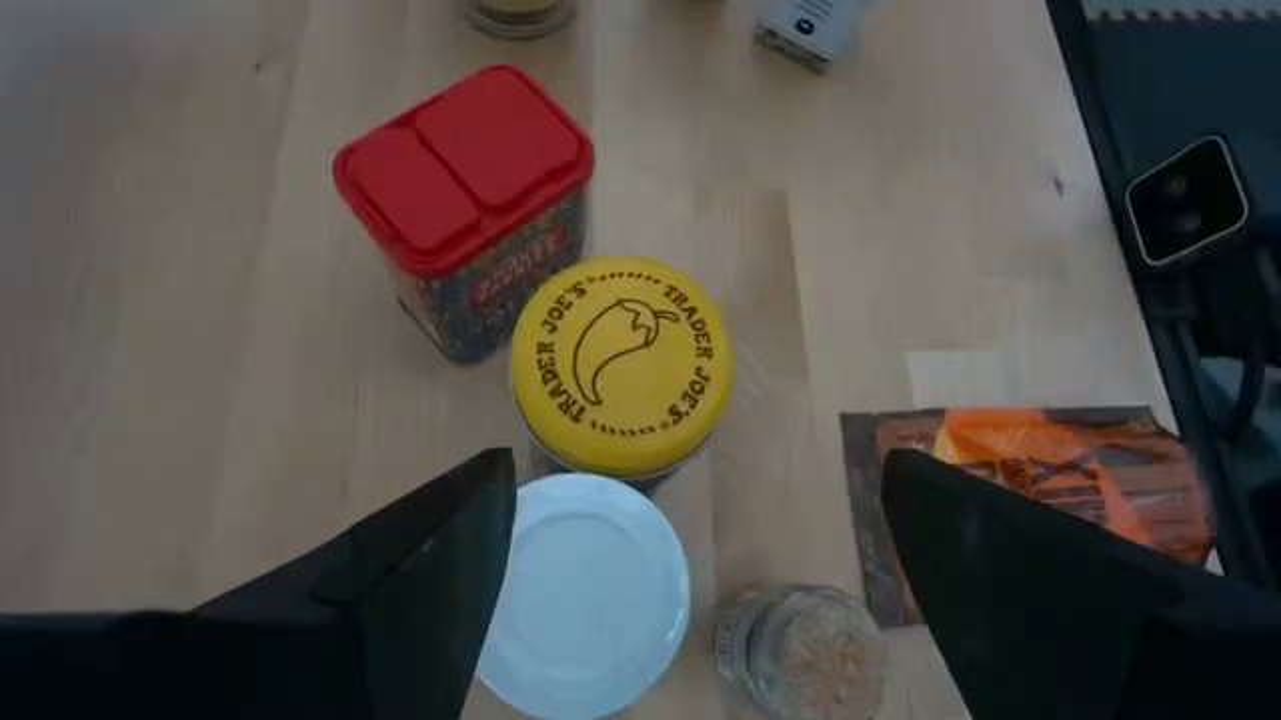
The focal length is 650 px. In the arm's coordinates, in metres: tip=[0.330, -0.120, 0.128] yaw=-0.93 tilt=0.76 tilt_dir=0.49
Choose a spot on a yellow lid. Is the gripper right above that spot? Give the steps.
Yellow lid: at (621, 369)
Going straight down, the gripper lands at: (679, 505)
Gap right in the picture ≈ -0.012 m
Gap up in the picture ≈ 0.028 m
Picture right, in the arm's axes = (cos(yaw), sin(yaw)) = (cos(-0.93), sin(-0.93)) = (0.598, -0.802)
Picture up, in the arm's axes = (-sin(yaw), cos(yaw)) = (0.802, 0.598)
Move = gap right × picture right + gap up × picture up = -0.012 × (0.598, -0.802) + 0.028 × (0.802, 0.598) = (0.015, 0.026) m
New position = tip + move = (0.330, -0.120) + (0.015, 0.026) = (0.345, -0.094) m
Length of the move = √(0.015² + 0.026²) = 0.030 m
Lined up (within 0.02 m)? 0.030 ≥ 0.02, so no
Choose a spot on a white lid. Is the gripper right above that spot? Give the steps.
White lid: at (589, 597)
Going straight down, the gripper lands at: (679, 505)
Gap right in the picture ≈ -0.017 m
Gap up in the picture ≈ -0.018 m
Picture right, in the arm's axes = (cos(yaw), sin(yaw)) = (cos(-0.93), sin(-0.93)) = (0.598, -0.802)
Picture up, in the arm's axes = (-sin(yaw), cos(yaw)) = (0.802, 0.598)
Move = gap right × picture right + gap up × picture up = -0.017 × (0.598, -0.802) + (-0.018) × (0.802, 0.598) = (-0.025, 0.003) m
New position = tip + move = (0.330, -0.120) + (-0.025, 0.003) = (0.305, -0.117) m
Length of the move = √((-0.025)² + 0.003²) = 0.025 m
Lined up (within 0.02 m)? 0.025 ≥ 0.02, so no
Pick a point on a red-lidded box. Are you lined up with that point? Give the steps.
Red-lidded box: at (465, 201)
Going straight down, the gripper lands at: (679, 505)
Gap right in the picture ≈ -0.054 m
Gap up in the picture ≈ 0.084 m
Picture right, in the arm's axes = (cos(yaw), sin(yaw)) = (cos(-0.93), sin(-0.93)) = (0.598, -0.802)
Picture up, in the arm's axes = (-sin(yaw), cos(yaw)) = (0.802, 0.598)
Move = gap right × picture right + gap up × picture up = -0.054 × (0.598, -0.802) + 0.084 × (0.802, 0.598) = (0.035, 0.094) m
New position = tip + move = (0.330, -0.120) + (0.035, 0.094) = (0.365, -0.026) m
Length of the move = √(0.035² + 0.094²) = 0.100 m
Lined up (within 0.02 m)? 0.100 ≥ 0.02, so no
